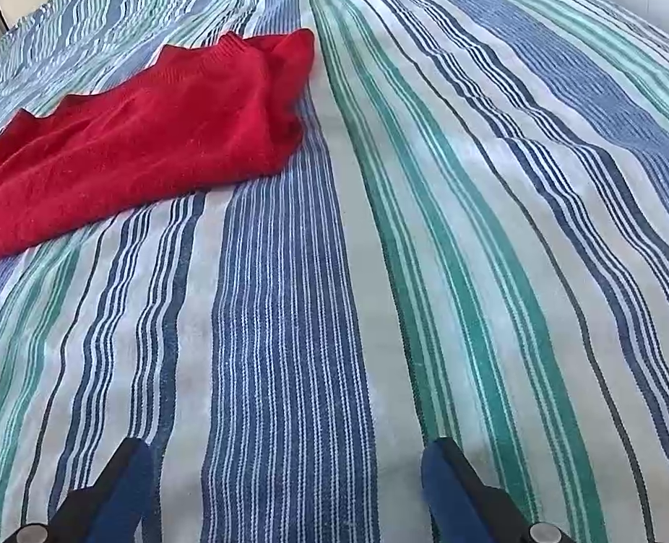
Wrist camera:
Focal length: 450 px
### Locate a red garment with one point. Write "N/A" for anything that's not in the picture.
x=128, y=150

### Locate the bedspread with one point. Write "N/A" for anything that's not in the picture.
x=425, y=266

